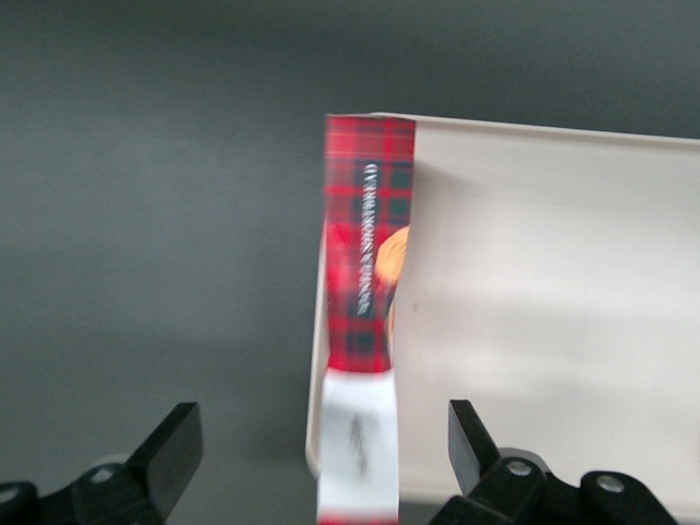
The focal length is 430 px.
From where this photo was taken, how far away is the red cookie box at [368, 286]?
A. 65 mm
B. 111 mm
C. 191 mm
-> C
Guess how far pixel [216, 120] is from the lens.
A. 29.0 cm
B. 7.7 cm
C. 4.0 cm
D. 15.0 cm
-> A
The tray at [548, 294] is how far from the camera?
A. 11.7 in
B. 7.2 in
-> A
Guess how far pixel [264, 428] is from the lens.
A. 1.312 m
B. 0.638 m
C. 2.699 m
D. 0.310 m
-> D
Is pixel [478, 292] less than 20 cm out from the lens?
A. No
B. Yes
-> A
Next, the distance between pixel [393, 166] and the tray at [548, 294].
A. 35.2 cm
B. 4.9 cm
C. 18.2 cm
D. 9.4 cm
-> C
